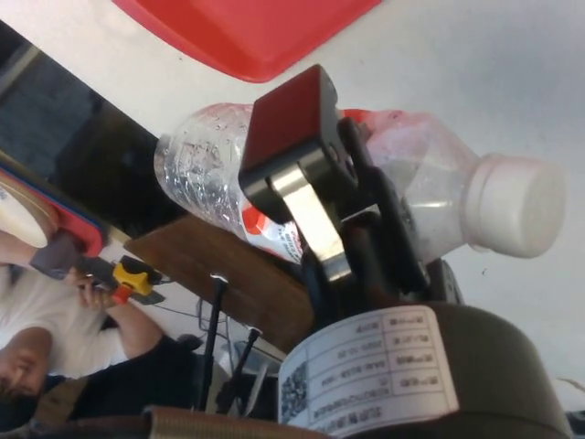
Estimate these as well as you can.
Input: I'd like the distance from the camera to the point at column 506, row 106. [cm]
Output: I'd estimate 43.2 cm.
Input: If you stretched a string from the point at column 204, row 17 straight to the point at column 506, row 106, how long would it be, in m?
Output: ~0.258 m
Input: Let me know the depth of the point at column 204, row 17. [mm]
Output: Approximately 473 mm.
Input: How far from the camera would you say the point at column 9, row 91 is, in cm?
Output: Approximately 116.1 cm.
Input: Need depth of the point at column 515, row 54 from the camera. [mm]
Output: Maybe 392 mm.
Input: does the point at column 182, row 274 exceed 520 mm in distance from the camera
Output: yes
